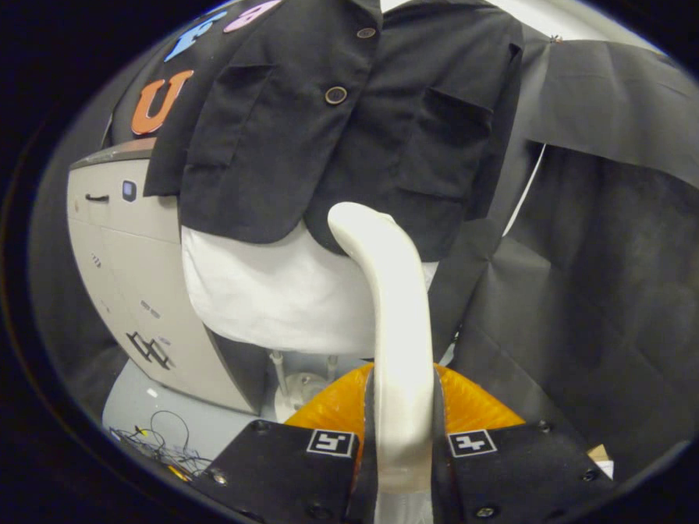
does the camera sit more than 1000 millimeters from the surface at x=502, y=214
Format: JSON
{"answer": false}
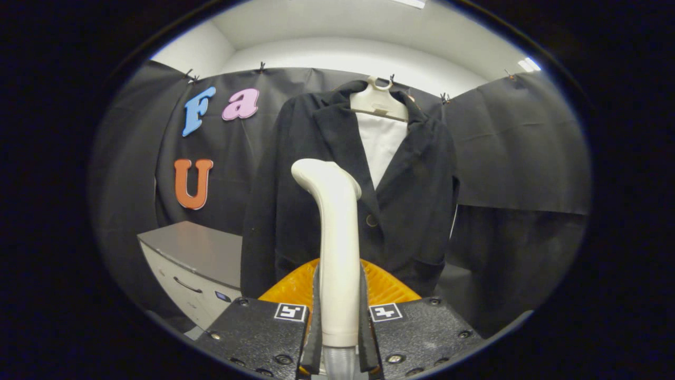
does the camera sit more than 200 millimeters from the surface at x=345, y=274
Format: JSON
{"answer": false}
